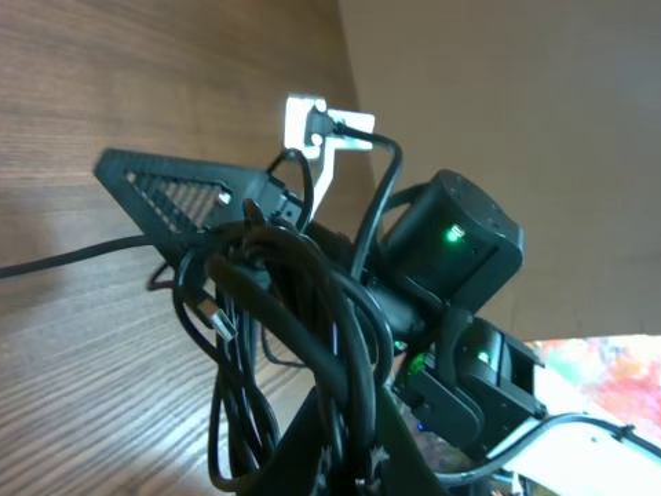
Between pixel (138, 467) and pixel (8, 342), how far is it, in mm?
144 mm.

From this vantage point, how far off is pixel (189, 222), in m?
0.225 m.

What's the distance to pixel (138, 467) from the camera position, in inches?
14.4 in.

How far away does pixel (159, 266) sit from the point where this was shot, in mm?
409 mm.

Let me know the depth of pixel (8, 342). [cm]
29.8 cm.

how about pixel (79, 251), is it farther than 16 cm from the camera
Yep.

